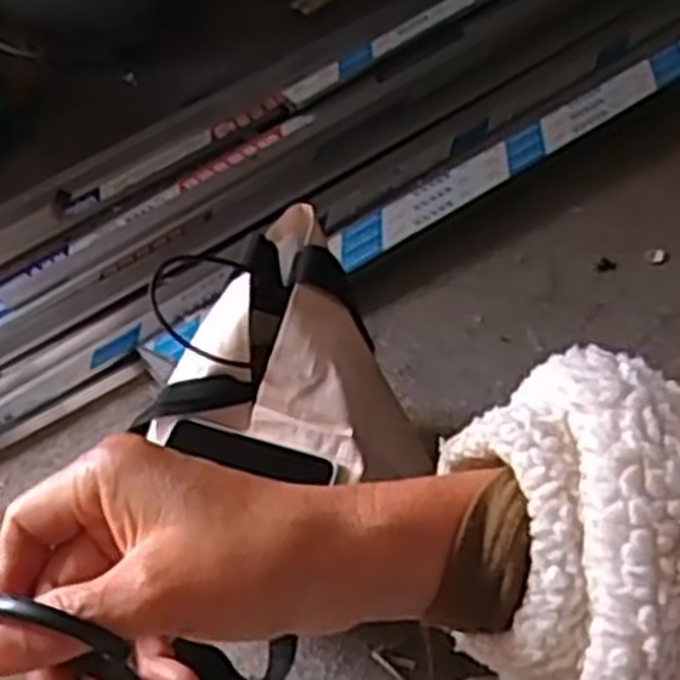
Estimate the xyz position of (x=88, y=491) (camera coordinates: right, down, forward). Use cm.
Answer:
(-8.5, 5.1, 33.3)

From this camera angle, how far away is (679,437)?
30.7cm

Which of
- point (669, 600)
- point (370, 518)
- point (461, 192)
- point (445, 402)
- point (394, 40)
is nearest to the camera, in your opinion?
point (669, 600)

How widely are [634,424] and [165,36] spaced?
1.567 metres

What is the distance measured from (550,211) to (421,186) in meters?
0.161

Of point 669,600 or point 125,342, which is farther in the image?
point 125,342

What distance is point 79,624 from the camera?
1.005ft

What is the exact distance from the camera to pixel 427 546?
0.323 meters

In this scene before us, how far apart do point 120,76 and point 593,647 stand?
1.487 meters

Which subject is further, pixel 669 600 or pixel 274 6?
pixel 274 6

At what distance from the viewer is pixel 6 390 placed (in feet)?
3.615

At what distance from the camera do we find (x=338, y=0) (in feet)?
5.745

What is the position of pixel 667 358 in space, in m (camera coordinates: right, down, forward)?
(0.367, 0.021, 1.155)

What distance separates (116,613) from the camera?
0.305 m

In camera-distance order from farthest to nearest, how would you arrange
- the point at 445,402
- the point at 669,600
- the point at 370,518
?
the point at 445,402, the point at 370,518, the point at 669,600

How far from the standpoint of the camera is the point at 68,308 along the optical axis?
3.921 feet

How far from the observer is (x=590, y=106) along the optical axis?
53.23 inches

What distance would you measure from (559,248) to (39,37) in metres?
0.934

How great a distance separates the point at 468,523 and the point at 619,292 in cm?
93.5

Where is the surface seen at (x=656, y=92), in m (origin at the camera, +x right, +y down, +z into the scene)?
(0.418, -0.330, 1.367)

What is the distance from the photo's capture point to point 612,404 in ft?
1.036

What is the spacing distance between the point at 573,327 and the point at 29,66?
956 mm

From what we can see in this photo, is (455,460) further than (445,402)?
No
